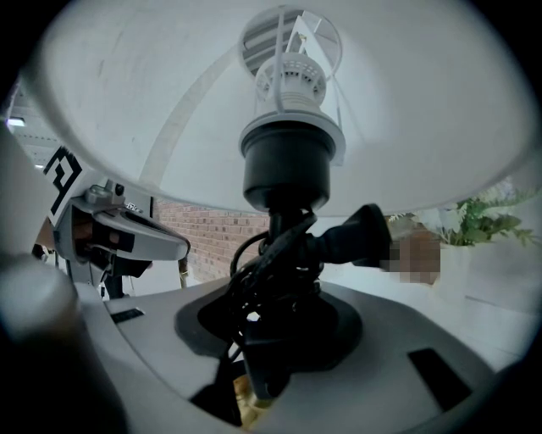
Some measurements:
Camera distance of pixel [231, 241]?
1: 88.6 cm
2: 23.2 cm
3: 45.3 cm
1
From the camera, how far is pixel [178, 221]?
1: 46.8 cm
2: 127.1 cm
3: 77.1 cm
2
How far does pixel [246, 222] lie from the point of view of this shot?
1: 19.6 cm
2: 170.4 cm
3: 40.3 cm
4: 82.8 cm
4
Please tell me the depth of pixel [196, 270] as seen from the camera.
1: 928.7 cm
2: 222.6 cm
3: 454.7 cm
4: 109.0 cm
4
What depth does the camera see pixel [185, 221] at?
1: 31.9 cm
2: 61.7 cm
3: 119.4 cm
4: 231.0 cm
3
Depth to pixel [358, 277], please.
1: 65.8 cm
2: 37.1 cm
2
